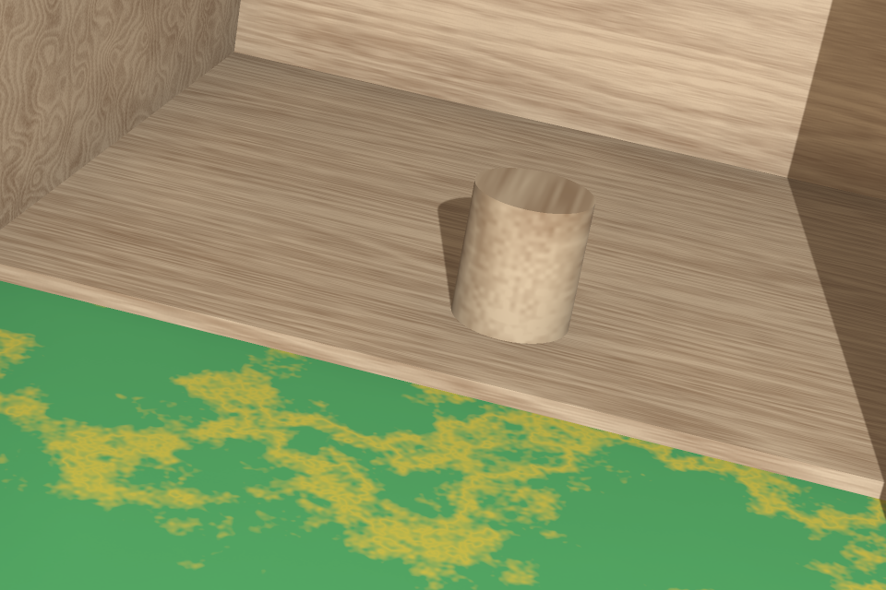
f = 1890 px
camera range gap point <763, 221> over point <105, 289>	17.2 cm
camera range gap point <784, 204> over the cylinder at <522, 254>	19.4 cm
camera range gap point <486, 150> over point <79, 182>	11.3 cm
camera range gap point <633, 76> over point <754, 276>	11.9 cm
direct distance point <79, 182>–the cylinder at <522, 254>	18.2 cm
